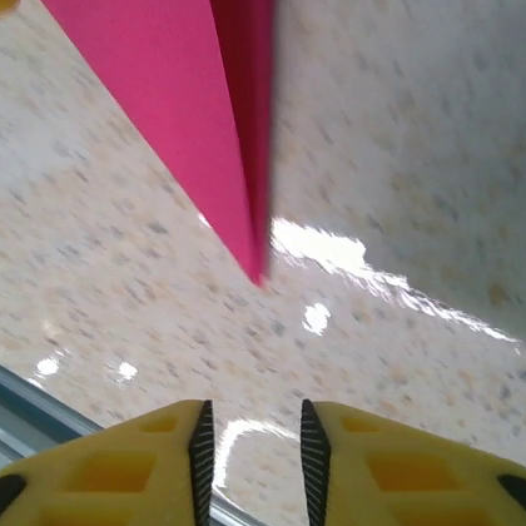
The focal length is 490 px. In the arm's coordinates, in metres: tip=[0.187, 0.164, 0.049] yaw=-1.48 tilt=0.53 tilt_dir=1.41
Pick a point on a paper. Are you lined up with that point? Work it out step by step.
Paper: at (174, 102)
Going straight down, the gripper lands at: (341, 324)
Offset right in the picture ≈ -0.049 m
Offset up in the picture ≈ 0.057 m
Picture right, in the arm's axes = (cos(yaw), sin(yaw)) = (cos(-1.48), sin(-1.48)) = (0.091, -0.996)
Picture up, in the arm's axes = (-sin(yaw), cos(yaw)) = (0.996, 0.091)
Move = offset right * picture right + offset up * picture up = -0.049 * (0.091, -0.996) + 0.057 * (0.996, 0.091) = (0.052, 0.054) m
New position = tip + move = (0.187, 0.164) + (0.052, 0.054) = (0.239, 0.218) m
Length of the move = sqrt(0.052^2 + 0.054^2) = 0.075 m
Lined up (within 0.02 m)? 0.075 >= 0.02, so no
